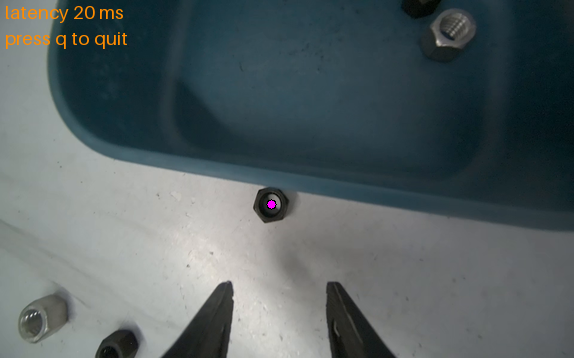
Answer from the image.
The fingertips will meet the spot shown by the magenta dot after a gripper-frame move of 0.7 centimeters to the left, 1.3 centimeters up and 5.1 centimeters forward.
